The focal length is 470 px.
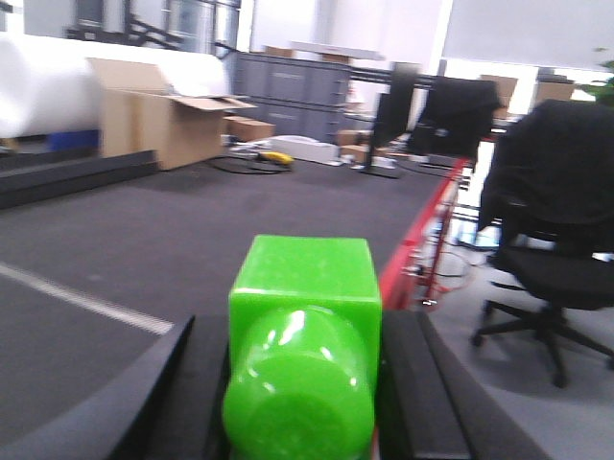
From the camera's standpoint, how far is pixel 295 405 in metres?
0.085

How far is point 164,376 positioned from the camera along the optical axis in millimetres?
91

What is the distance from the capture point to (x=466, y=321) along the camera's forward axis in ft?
8.075

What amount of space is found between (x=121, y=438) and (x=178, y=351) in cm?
3.0

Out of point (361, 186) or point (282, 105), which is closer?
point (361, 186)

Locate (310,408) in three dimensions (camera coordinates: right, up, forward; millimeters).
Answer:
(3, -36, 85)

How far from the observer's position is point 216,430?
0.086m

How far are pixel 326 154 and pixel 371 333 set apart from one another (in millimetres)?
1967

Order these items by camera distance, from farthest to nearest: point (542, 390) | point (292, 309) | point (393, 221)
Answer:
point (542, 390) > point (393, 221) > point (292, 309)

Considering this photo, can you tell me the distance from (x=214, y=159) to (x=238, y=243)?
895 mm

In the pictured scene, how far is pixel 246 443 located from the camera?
86mm

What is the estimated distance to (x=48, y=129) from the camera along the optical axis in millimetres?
1563

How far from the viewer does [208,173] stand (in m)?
1.688

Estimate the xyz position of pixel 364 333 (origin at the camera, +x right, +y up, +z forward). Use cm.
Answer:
(1.4, -2.6, 10.0)

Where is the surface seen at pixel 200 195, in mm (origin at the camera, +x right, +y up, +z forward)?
(-286, 38, 1413)

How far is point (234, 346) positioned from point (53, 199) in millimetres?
1295

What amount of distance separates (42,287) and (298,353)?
2.765 ft

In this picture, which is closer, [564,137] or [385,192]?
[385,192]

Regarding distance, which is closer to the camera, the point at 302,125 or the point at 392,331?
the point at 392,331

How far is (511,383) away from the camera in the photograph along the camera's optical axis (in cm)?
199.8

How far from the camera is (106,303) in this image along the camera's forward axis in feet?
2.556

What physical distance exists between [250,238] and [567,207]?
172.5cm

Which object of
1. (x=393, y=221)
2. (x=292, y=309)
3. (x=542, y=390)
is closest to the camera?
(x=292, y=309)
